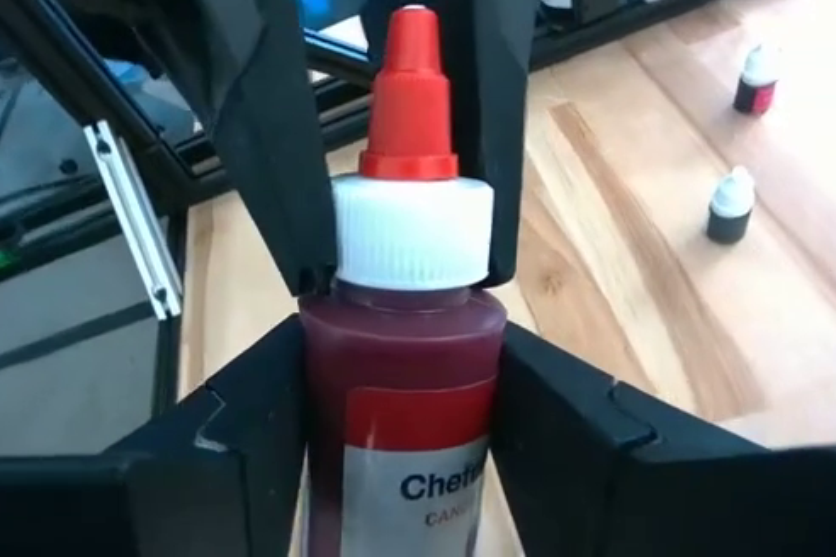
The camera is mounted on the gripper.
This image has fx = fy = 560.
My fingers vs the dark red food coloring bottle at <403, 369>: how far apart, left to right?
3 millimetres left
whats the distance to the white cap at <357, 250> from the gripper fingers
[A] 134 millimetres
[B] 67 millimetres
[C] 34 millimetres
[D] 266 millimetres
C
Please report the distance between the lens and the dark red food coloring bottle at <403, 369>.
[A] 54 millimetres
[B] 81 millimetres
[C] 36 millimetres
B
